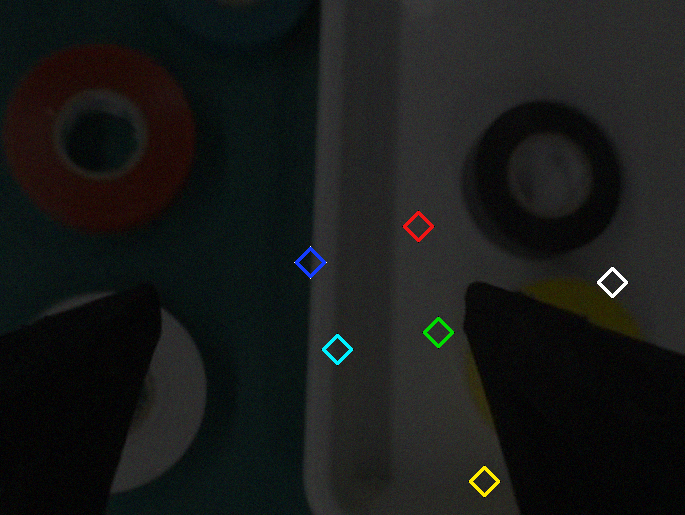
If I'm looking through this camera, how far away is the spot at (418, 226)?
38.8 centimeters.
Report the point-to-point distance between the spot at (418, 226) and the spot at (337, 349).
7.6 centimeters.
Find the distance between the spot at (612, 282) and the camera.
40.0 centimeters.
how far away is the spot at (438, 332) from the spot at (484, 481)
6.5 centimeters.
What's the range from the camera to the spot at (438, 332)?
38.2 centimeters.
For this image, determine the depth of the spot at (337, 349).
34.1 centimeters.
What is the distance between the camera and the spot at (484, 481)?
37.3 centimeters.
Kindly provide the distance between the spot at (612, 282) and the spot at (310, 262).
13.7 centimeters.
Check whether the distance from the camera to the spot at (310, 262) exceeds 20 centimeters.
Yes.
